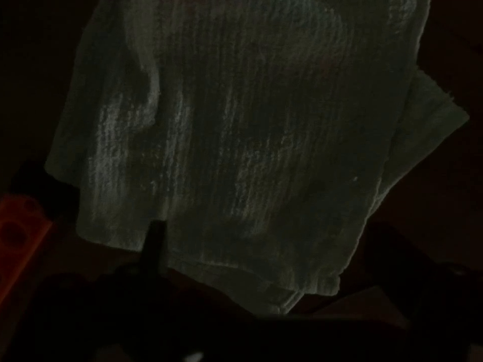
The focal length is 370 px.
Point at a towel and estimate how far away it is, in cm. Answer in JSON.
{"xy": [255, 112], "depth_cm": 23.3}
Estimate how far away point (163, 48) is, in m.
0.223
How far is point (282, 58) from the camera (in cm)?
21.5
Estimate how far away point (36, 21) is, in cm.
23.3
